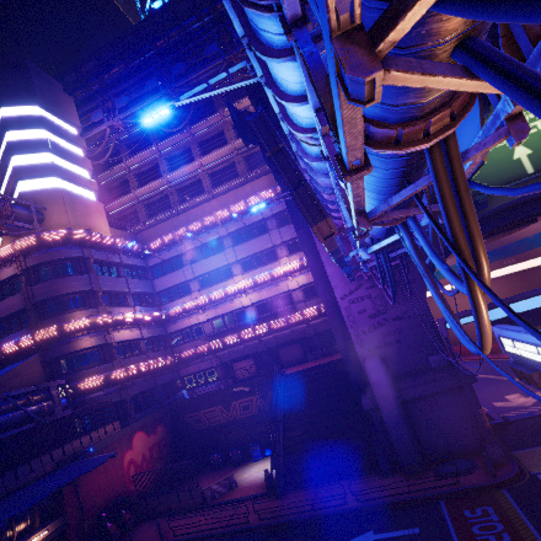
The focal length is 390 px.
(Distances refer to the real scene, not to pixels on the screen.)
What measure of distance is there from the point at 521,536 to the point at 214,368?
29.4 m

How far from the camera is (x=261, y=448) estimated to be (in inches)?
1278

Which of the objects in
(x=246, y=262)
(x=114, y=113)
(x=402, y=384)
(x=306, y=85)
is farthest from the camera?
(x=114, y=113)

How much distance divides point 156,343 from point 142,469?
511 inches

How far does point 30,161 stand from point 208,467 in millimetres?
31623

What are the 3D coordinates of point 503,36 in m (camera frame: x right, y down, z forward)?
(2.50, -2.56, 4.64)

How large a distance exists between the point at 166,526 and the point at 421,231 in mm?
24332

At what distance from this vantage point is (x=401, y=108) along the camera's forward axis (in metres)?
4.32

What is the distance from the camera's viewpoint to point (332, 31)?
96.4 inches

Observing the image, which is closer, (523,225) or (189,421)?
(523,225)

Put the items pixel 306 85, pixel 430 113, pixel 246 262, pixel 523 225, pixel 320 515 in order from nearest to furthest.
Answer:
pixel 430 113 → pixel 306 85 → pixel 320 515 → pixel 523 225 → pixel 246 262

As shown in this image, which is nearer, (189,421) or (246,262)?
(189,421)

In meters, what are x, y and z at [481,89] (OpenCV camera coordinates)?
(1.75, -1.53, 3.56)

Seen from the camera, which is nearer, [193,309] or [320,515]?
[320,515]

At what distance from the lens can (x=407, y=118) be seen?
4.56 metres

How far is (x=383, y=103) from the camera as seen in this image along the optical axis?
4.29 meters

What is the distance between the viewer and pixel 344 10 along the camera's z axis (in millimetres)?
2321

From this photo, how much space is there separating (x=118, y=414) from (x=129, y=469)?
4151 millimetres

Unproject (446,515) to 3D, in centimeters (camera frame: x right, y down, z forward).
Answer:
(726, 1030, 1732)

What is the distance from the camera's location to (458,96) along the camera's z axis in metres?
4.54

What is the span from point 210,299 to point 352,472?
2145cm

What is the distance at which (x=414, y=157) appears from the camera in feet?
19.4

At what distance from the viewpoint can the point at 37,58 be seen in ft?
228
